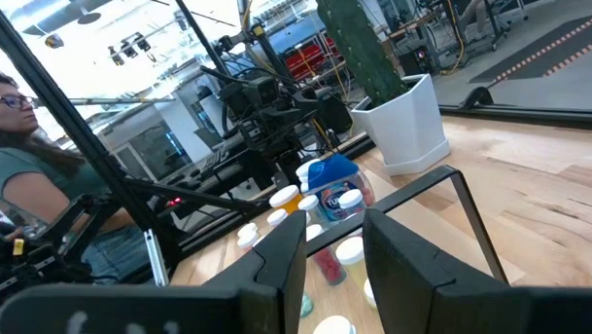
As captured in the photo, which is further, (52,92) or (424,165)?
(52,92)

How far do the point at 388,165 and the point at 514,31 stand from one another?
4713 millimetres

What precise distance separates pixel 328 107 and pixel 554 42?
3756mm

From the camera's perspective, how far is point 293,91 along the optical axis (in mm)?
663

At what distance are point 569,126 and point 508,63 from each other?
3388 millimetres

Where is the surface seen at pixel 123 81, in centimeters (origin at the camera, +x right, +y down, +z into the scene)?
(-195.9, -97.5, 363.5)

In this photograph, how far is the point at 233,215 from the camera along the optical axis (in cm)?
83.9

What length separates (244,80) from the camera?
0.63 metres

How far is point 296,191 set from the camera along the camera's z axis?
473 mm

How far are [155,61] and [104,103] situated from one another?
74.0 cm

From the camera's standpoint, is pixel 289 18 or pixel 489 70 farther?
pixel 289 18

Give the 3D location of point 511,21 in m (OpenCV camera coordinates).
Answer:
(2.944, -1.977, 4.176)

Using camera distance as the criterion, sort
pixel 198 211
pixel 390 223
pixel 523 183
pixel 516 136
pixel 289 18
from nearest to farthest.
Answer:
pixel 390 223, pixel 523 183, pixel 516 136, pixel 198 211, pixel 289 18

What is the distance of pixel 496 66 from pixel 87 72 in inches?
173.89

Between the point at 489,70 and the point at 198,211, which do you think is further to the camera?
the point at 489,70

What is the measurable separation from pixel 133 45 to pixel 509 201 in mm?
4096

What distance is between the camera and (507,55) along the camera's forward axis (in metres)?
3.39

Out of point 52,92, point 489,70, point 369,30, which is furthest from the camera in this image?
point 489,70

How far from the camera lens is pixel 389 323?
80mm

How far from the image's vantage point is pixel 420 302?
64mm

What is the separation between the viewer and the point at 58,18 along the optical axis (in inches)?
128.71

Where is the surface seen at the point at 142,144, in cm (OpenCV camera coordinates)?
(-185.8, -27.1, 386.2)

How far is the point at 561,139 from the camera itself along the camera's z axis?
0.40m
